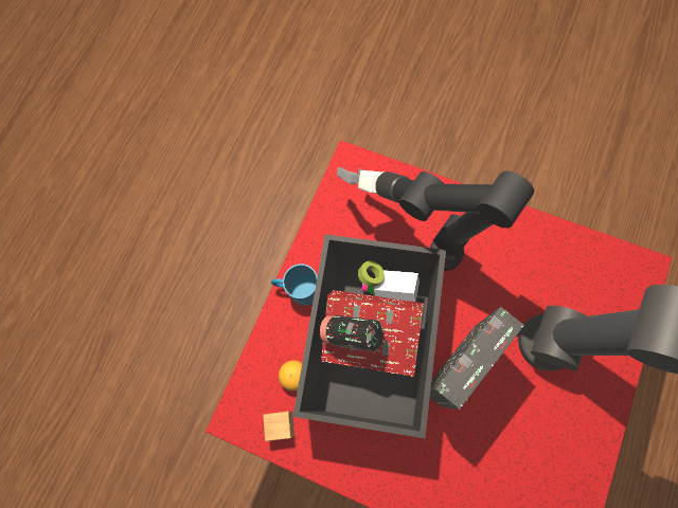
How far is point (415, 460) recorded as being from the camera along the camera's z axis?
3.889 ft

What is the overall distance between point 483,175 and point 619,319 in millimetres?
1300

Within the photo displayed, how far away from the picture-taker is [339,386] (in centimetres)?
124.0

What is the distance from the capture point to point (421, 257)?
1132 mm

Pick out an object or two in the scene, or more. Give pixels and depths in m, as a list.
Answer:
- box [398, 286]: 1.160 m
- jar [352, 332]: 1.034 m
- mug [299, 284]: 1.314 m

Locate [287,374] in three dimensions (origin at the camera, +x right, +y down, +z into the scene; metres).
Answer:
(-0.118, 0.277, 1.197)

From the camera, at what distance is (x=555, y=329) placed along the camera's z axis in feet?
3.558

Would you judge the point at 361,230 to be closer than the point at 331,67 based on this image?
Yes

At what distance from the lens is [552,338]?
108.8 centimetres

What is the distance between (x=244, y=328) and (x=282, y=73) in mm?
1131

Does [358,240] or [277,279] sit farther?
[277,279]

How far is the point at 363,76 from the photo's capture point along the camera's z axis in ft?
7.436

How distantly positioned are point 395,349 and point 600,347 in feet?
1.305

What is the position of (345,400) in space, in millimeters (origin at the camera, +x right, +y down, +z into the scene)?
(17, 348, 1230)

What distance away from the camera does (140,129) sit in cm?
227.6

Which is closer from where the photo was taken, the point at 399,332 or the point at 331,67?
the point at 399,332

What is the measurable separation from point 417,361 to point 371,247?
1.064 ft

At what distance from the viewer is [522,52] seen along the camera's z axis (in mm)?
2242
